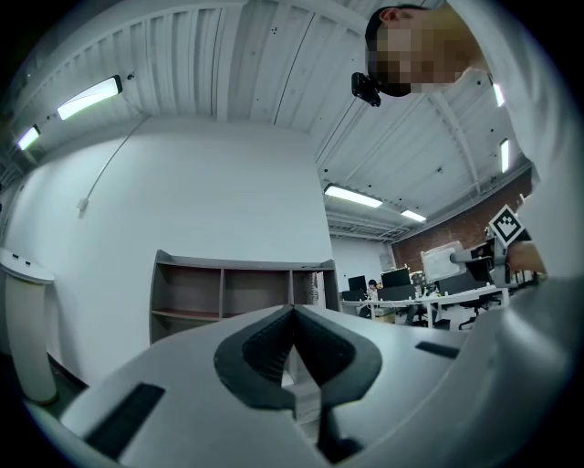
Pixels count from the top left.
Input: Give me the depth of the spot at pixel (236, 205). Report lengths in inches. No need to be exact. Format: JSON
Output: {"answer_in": 32}
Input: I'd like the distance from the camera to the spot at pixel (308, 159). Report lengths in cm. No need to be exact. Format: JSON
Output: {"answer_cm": 126}
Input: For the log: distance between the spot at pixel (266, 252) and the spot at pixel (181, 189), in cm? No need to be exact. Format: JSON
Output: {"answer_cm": 70}
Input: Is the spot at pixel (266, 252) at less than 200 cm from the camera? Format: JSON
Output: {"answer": true}
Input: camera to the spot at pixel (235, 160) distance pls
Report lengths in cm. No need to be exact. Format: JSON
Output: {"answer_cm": 96}
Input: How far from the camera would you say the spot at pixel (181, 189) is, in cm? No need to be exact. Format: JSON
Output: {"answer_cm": 73}
